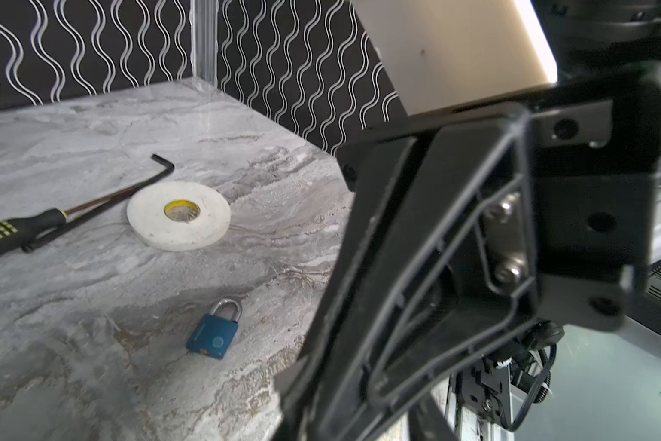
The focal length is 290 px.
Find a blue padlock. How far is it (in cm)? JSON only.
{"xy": [216, 330], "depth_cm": 30.0}
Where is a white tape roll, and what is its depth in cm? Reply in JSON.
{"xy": [173, 235], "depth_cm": 36.2}
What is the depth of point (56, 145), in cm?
40.1
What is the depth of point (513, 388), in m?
0.391
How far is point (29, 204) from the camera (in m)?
0.331
